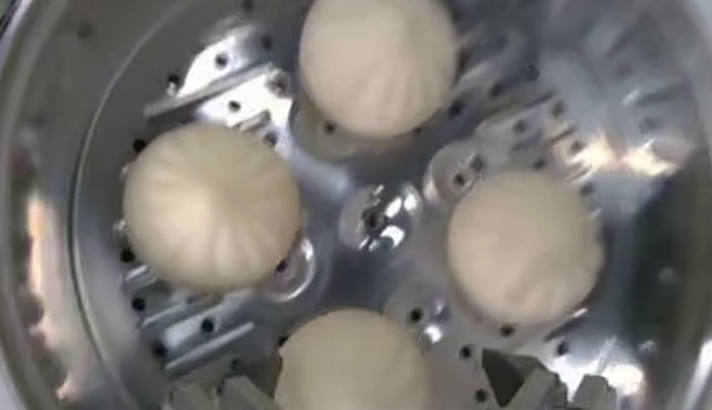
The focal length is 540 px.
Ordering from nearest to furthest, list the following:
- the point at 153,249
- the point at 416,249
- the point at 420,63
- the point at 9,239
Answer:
the point at 9,239, the point at 153,249, the point at 420,63, the point at 416,249

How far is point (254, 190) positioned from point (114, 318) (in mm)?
89

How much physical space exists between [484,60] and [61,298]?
230mm

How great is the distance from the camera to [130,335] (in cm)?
24.5

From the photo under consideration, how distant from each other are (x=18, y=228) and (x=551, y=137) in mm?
245

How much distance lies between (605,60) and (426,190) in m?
0.108

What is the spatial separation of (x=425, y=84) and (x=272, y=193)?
8.5 centimetres

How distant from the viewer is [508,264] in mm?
234

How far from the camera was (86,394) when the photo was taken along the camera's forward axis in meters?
0.233

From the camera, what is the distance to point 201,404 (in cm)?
16.0

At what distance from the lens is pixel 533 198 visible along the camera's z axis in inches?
9.43

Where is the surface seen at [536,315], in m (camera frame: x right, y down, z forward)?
(0.081, 0.049, 0.237)

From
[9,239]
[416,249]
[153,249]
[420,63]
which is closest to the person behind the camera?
[9,239]

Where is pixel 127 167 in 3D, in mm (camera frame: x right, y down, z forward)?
(-108, -17, 260)

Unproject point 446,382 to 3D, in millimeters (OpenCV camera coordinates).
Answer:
(45, 88, 262)

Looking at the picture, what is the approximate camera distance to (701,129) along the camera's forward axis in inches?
9.12

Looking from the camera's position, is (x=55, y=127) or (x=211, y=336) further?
(x=211, y=336)

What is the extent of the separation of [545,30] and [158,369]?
0.827 feet

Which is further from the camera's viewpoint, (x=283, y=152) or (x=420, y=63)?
(x=283, y=152)

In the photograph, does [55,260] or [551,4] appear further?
[551,4]

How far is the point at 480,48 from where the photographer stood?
0.954 ft

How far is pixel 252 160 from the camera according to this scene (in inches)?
9.10

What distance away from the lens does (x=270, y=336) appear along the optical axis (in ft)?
0.839
